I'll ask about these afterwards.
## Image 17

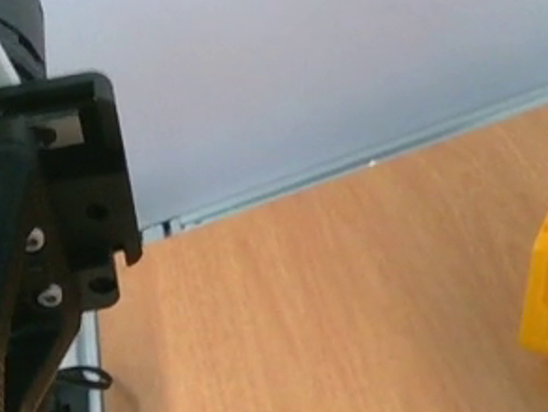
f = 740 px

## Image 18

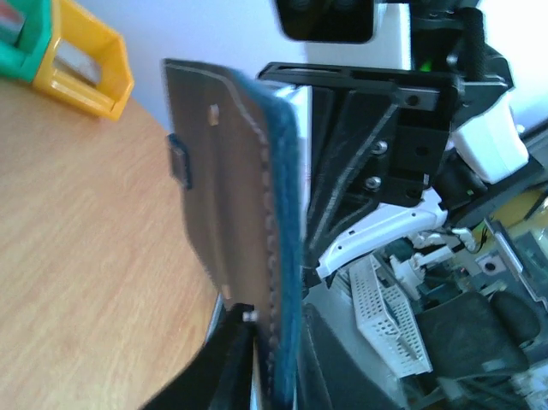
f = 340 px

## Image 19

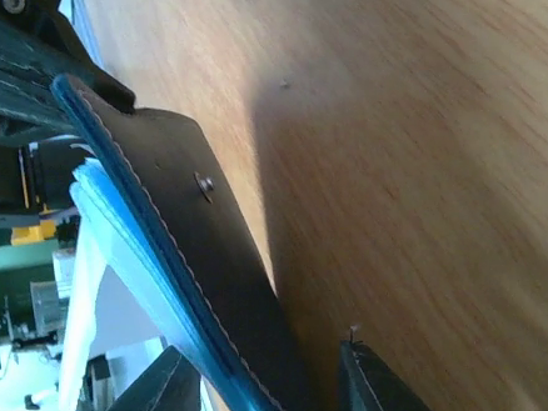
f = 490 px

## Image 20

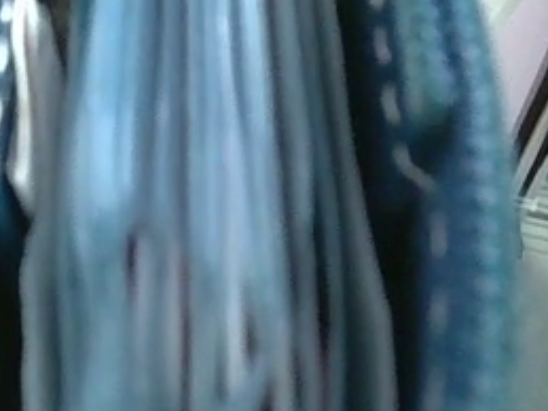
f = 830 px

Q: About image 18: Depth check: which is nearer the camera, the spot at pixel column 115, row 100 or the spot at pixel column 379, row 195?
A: Measured from the camera, the closer of the spot at pixel column 115, row 100 and the spot at pixel column 379, row 195 is the spot at pixel column 379, row 195.
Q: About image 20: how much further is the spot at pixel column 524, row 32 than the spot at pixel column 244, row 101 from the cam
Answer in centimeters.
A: Taking the spot at pixel column 244, row 101 as the reference, the spot at pixel column 524, row 32 is farther away by 74.9 centimetres.
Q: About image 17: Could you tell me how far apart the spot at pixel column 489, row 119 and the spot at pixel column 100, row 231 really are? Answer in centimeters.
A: The distance from the spot at pixel column 489, row 119 to the spot at pixel column 100, row 231 is 58.8 centimetres.
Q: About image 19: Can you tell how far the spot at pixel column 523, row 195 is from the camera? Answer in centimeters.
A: Looking through the camera, the spot at pixel column 523, row 195 is about 8.4 centimetres away.
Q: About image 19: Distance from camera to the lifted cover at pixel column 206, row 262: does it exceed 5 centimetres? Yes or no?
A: Yes
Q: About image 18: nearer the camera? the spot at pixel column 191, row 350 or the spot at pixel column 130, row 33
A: Checking the spot at pixel column 191, row 350 against the spot at pixel column 130, row 33, the one with less depth is the spot at pixel column 191, row 350.
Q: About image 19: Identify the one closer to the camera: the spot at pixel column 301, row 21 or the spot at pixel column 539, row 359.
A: Weighing the spot at pixel column 301, row 21 against the spot at pixel column 539, row 359 for camera distance, the nearer is the spot at pixel column 539, row 359.
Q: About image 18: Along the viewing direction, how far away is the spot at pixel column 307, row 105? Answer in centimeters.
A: The spot at pixel column 307, row 105 sits 15.0 centimetres from the camera.
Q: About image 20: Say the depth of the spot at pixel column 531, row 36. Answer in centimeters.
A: In camera coordinates, the spot at pixel column 531, row 36 has a depth of 81.4 centimetres.
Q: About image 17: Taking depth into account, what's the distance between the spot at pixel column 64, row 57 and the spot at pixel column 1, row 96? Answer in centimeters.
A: Between the spot at pixel column 64, row 57 and the spot at pixel column 1, row 96, the distance is 48.8 centimetres.
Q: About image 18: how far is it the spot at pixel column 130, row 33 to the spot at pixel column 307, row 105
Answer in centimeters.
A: The segment joining the spot at pixel column 130, row 33 and the spot at pixel column 307, row 105 has a length of 62.4 centimetres.
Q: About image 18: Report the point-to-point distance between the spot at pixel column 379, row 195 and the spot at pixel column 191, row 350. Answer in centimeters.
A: The segment joining the spot at pixel column 379, row 195 and the spot at pixel column 191, row 350 has a length of 34.4 centimetres.
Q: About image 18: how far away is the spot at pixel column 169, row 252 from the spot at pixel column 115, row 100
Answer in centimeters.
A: Straight-line distance, the spot at pixel column 115, row 100 to the spot at pixel column 169, row 252: 25.4 centimetres.
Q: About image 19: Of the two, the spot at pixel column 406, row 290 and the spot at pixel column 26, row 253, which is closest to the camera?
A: Of the spot at pixel column 406, row 290 and the spot at pixel column 26, row 253, the camera is closer to the spot at pixel column 406, row 290.
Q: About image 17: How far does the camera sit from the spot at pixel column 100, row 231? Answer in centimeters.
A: The spot at pixel column 100, row 231 appears at a camera distance of 20.8 centimetres.
